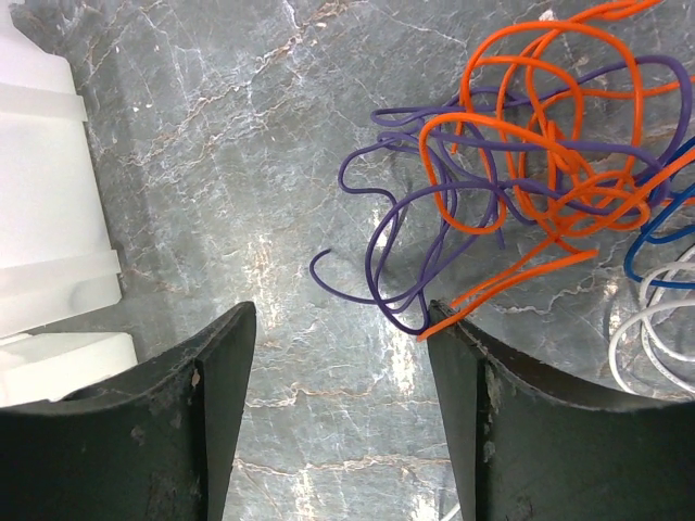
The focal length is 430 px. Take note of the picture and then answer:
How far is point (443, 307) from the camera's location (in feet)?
0.45

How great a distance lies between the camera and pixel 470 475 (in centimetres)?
10.1

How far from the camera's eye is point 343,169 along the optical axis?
0.18 m

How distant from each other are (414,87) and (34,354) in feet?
0.78

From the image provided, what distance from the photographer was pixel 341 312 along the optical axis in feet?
0.63

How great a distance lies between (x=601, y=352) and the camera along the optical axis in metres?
0.15

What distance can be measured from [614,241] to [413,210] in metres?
0.07

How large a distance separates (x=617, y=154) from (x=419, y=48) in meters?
0.08

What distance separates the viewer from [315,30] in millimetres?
172

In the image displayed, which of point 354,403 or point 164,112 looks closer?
point 354,403

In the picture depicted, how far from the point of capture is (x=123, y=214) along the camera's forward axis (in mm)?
248

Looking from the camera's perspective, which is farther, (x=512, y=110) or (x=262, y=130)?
(x=262, y=130)

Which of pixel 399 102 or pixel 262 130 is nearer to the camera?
pixel 399 102

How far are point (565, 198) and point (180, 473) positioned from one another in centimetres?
12.6

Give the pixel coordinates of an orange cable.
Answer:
(543, 65)

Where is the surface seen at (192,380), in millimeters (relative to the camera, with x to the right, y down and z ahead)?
(-32, 25, 89)

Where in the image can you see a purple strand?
(380, 266)

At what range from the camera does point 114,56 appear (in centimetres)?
22.8

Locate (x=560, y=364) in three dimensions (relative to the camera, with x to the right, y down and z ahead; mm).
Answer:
(78, 37, 152)
